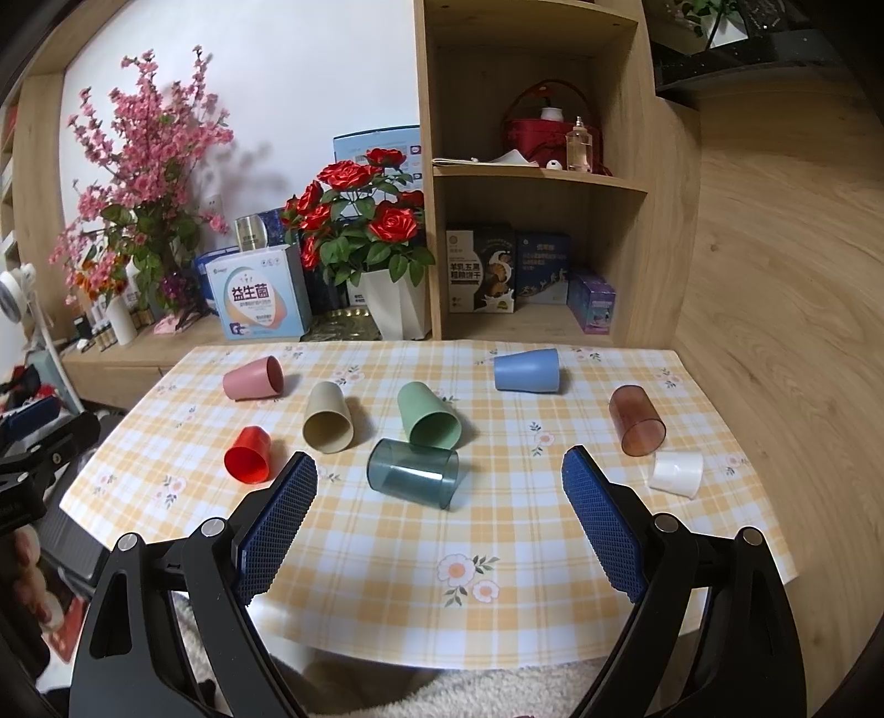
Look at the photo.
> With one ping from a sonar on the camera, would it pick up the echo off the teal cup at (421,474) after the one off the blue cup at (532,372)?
no
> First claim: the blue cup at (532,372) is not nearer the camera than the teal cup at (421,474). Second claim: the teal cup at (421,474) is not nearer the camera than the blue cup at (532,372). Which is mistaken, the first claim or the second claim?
the second claim
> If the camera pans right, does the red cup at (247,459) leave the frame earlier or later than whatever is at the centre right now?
earlier
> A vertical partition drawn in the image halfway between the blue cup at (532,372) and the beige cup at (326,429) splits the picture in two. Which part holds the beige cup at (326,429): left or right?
left
